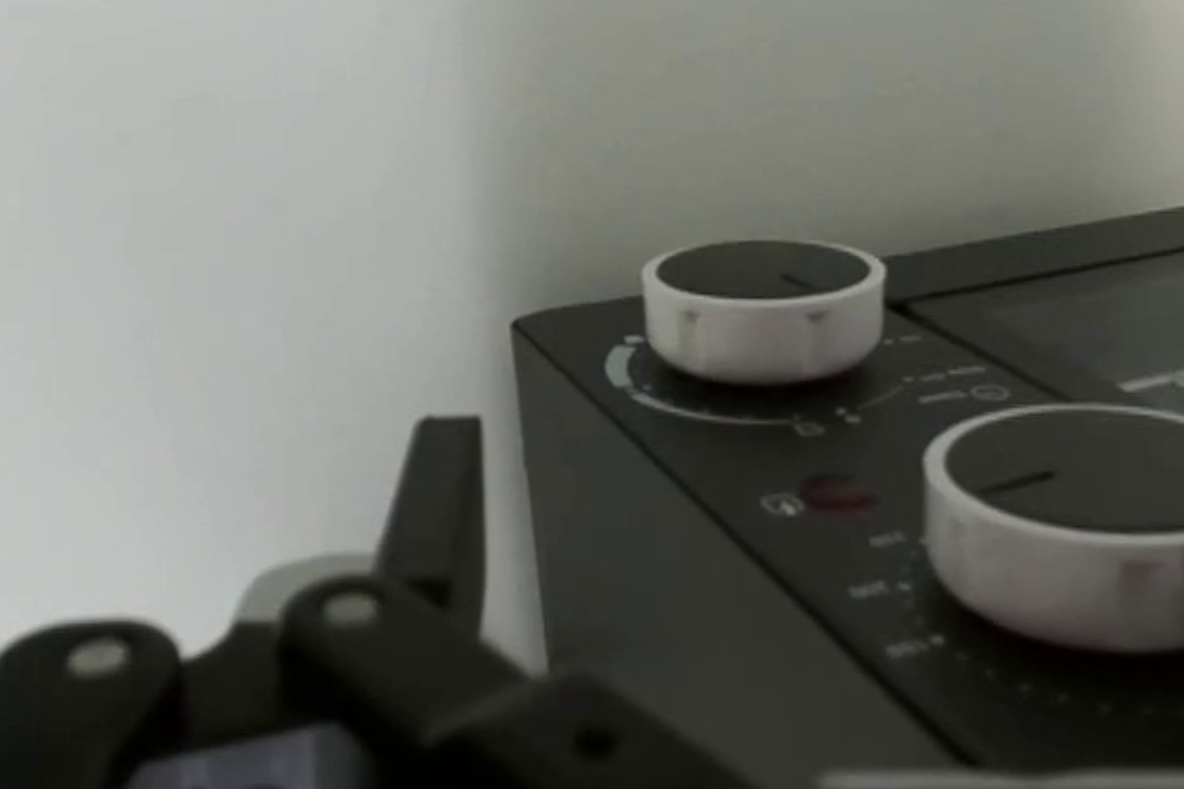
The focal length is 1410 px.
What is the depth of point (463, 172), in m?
0.297
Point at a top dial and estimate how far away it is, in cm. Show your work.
Pixel: (759, 305)
Endpoints: (645, 312), (880, 312)
Span in pixels = 880 - 645 = 235 px
True span ≈ 3.9 cm
Depth = focal length × true span / span in pixels = 1410 × 3.9 / 235 = 23.4 cm
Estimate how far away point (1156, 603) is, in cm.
15.4
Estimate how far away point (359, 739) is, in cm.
10.6
